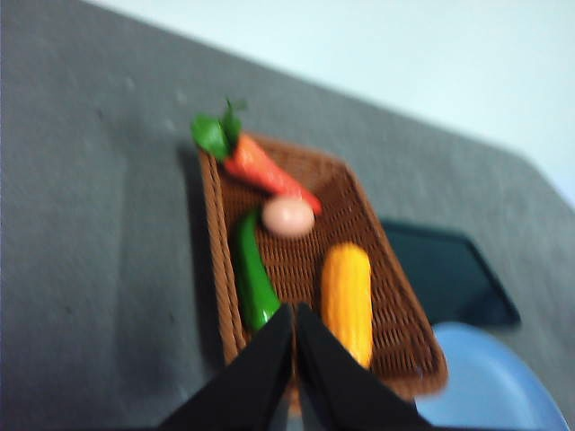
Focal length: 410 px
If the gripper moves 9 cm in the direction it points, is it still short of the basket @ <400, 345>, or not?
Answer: Yes
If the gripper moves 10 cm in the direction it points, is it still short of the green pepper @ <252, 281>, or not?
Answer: Yes
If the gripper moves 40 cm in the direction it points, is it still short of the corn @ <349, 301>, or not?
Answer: No
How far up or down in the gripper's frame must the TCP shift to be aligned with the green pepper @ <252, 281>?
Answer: Move 99 mm down.
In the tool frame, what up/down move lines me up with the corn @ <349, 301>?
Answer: It's 125 mm down.
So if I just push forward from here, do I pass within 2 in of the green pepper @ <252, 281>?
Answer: No
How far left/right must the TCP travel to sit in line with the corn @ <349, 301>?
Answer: Just about 48 mm right.
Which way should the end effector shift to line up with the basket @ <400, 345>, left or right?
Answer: Hmm, right.
